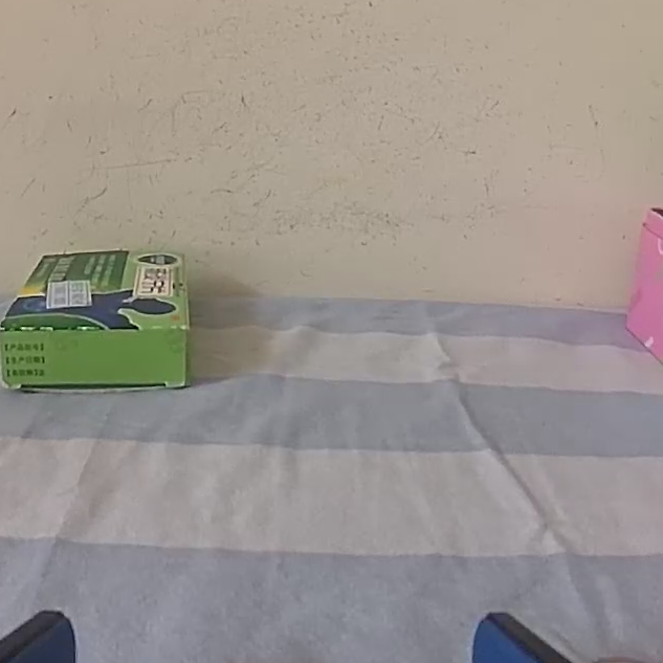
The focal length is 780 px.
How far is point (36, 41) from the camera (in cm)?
37.3
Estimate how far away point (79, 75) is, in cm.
38.5
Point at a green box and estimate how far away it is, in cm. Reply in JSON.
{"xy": [96, 335], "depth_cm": 31.1}
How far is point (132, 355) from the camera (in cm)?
31.7
